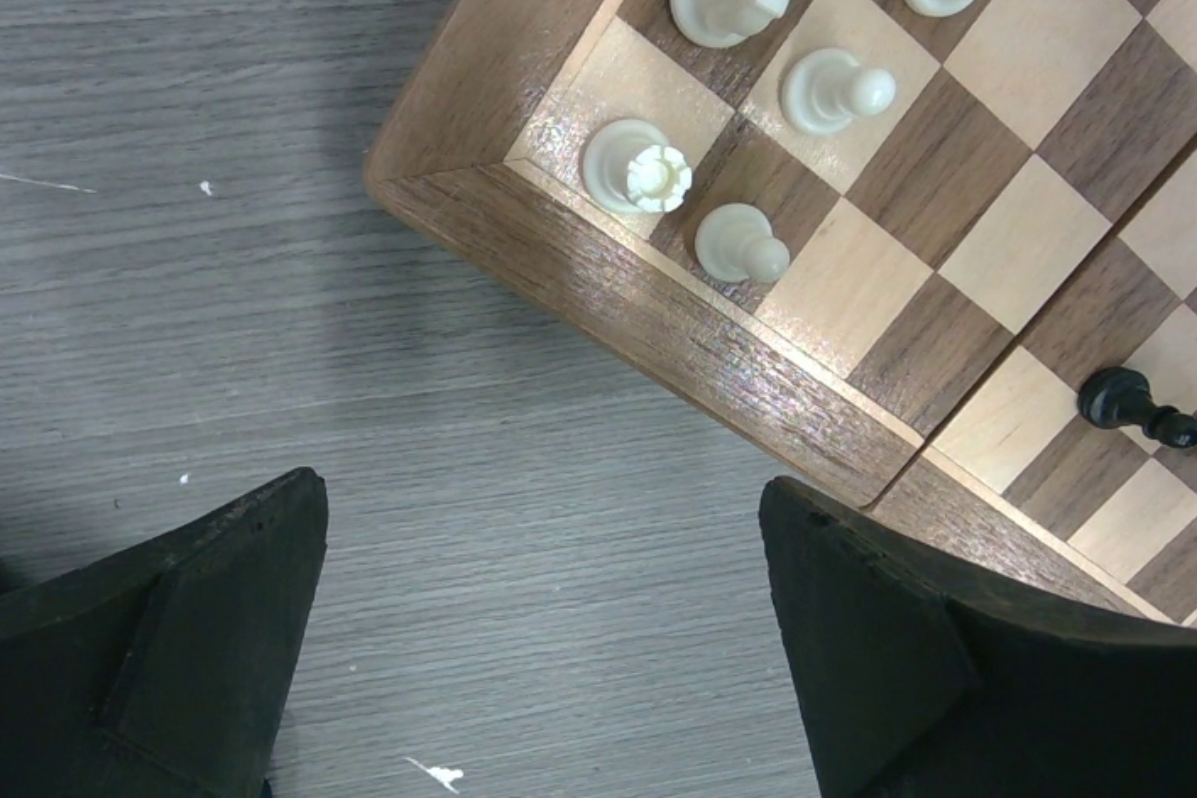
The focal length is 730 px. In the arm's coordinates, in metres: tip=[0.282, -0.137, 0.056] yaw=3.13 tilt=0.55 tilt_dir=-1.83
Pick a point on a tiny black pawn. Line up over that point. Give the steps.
Tiny black pawn: at (1113, 401)
Where the gripper would land: (518, 411)
Gap right in the picture ≈ 0.138 m
Gap up in the picture ≈ 0.009 m
Picture right, in the arm's axes = (cos(yaw), sin(yaw)) = (cos(3.13), sin(3.13)) = (-1.000, 0.012)
Picture up, in the arm's axes = (-sin(yaw), cos(yaw)) = (-0.012, -1.000)
Move = gap right × picture right + gap up × picture up = 0.138 × (-1.000, 0.012) + 0.009 × (-0.012, -1.000) = (-0.138, -0.007) m
Target = tip + move = (0.282, -0.137) + (-0.138, -0.007) = (0.144, -0.144) m
Distance to move = √((-0.138)² + (-0.007)²) = 0.138 m
Lined up before moving (within 0.02 m)? 0.138 ≥ 0.02, so no
